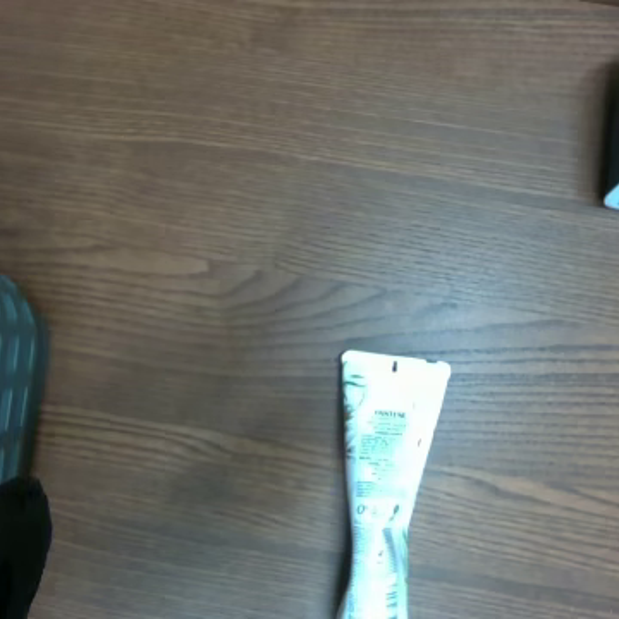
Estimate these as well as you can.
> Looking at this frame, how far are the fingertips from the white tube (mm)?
Approx. 301 millimeters
